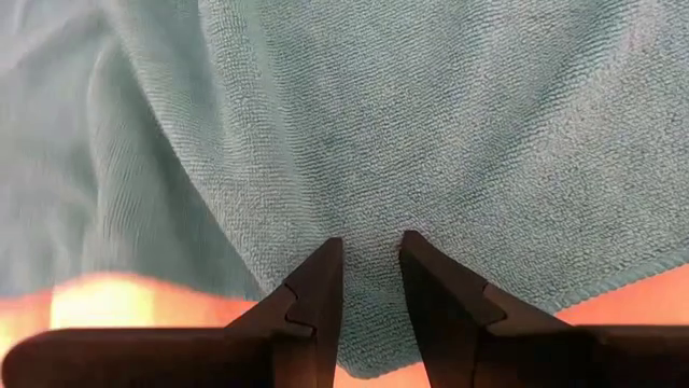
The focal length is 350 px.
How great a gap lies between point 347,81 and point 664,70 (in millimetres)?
90

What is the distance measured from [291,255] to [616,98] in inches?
4.12

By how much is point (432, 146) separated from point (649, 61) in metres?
0.063

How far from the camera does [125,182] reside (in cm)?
12.7

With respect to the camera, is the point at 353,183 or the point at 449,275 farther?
the point at 353,183

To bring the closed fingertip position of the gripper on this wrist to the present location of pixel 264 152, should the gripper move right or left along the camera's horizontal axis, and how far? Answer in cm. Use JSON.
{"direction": "left", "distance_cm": 3.6}

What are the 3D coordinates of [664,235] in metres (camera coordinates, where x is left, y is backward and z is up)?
(-0.085, -0.091, -0.011)

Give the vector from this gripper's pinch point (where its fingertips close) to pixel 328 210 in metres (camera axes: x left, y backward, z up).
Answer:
(0.015, -0.003, 0.013)

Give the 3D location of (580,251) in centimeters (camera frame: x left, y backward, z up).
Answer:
(-6.6, -9.6, -1.6)

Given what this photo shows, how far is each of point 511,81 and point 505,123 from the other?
0.043 feet

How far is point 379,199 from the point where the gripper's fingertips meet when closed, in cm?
1.7

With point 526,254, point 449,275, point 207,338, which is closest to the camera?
point 207,338

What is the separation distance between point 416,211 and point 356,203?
0.019 meters

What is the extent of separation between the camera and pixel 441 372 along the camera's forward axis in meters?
0.076

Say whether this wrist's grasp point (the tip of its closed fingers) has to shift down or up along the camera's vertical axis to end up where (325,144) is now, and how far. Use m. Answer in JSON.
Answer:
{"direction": "up", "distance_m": 0.035}

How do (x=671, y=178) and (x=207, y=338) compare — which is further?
(x=671, y=178)

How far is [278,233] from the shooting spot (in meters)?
0.111

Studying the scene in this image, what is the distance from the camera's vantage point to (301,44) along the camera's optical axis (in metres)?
0.122

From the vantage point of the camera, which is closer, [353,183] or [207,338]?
[207,338]

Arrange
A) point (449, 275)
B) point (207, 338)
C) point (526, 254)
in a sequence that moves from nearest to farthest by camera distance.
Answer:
point (207, 338)
point (449, 275)
point (526, 254)

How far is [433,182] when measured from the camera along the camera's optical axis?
0.106 m

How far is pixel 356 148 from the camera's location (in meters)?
0.113

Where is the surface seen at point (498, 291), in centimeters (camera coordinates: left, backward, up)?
(-3.2, -7.0, -2.0)

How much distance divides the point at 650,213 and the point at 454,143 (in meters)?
0.055

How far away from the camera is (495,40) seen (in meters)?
0.107

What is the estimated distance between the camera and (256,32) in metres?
0.122

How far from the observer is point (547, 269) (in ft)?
0.319
